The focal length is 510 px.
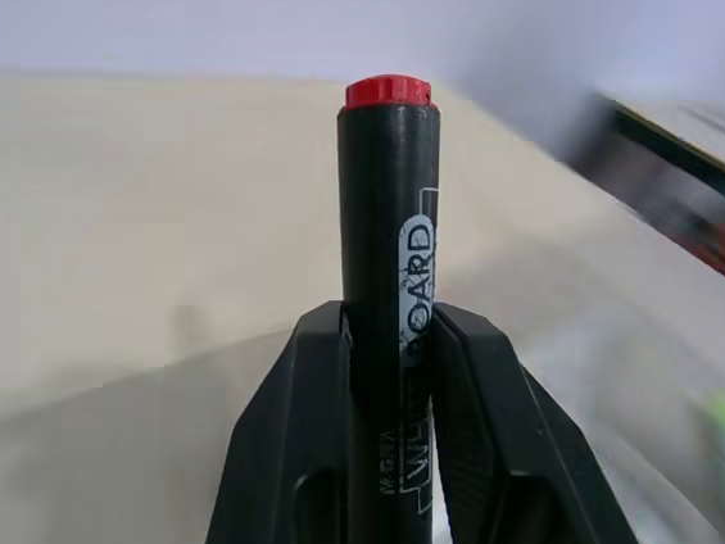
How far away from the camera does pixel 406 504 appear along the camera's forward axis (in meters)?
0.092

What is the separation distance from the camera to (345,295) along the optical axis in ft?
0.304

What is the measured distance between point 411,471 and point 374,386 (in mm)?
18

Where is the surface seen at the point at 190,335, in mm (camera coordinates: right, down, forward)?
(-102, 38, 297)

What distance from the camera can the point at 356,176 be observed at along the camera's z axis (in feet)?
0.284

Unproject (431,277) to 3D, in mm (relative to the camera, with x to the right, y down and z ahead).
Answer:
(12, 1, 90)

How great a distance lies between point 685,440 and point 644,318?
134 millimetres

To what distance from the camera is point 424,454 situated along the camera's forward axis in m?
0.093

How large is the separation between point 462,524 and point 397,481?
2.2cm

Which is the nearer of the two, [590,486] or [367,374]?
[590,486]

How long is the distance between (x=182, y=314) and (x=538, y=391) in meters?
0.272

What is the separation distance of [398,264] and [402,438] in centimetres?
3.1

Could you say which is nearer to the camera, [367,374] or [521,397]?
[521,397]

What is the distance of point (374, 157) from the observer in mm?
84

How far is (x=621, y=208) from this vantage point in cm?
62.2

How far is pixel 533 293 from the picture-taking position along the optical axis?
43.0cm

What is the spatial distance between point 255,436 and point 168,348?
0.243m

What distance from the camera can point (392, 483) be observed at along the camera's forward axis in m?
0.091

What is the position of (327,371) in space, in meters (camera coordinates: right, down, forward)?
(-0.005, 0.014, 0.071)

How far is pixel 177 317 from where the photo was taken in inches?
11.98
